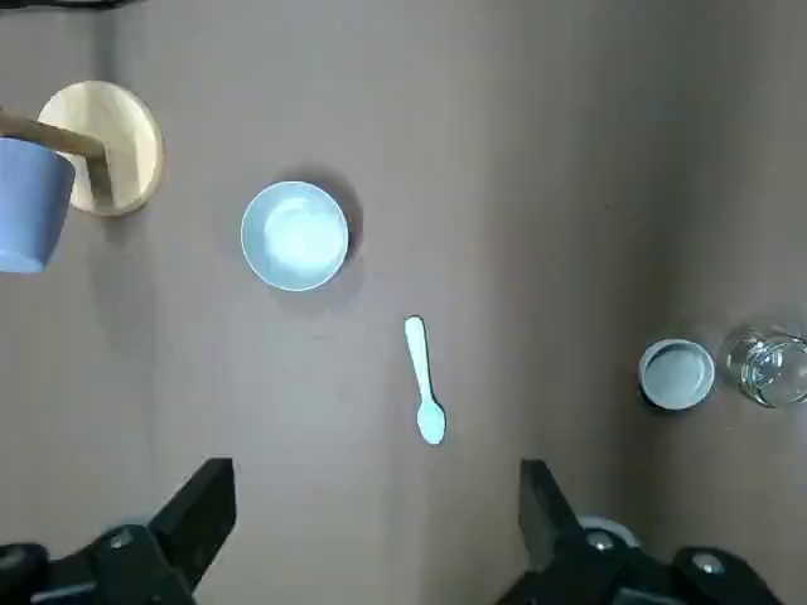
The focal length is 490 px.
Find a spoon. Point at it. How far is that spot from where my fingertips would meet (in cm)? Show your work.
Where the fingertips would meet: pixel (379, 468), depth ≈ 15.6 cm
Spoon: pixel (430, 412), depth ≈ 60.7 cm
Ahead = object depth − fingertip depth = 60.7 − 15.6 = 45.1 cm
Right of the fingertips ≈ 3.9 cm
Down from the fingertips ≈ 7.7 cm
Distance = √(ahead² + right² + down²) = √(45.1² + 3.9² + 7.7²) = 45.9 cm
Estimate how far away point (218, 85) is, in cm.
56.0
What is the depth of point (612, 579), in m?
0.085
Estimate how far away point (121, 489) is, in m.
0.643
